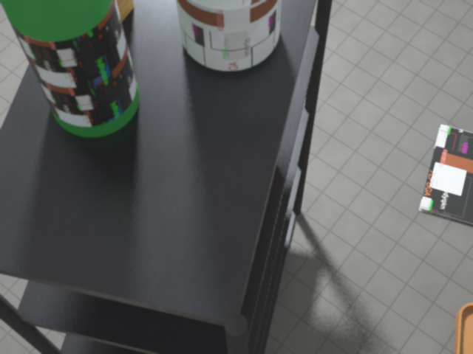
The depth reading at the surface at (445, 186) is 1174 mm.
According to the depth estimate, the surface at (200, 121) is 520 mm from the camera.
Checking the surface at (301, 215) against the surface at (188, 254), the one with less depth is the surface at (188, 254).
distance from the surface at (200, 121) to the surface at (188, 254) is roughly 100 mm
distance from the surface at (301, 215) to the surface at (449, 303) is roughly 260 mm
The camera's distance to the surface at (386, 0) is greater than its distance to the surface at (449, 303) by 250 mm.
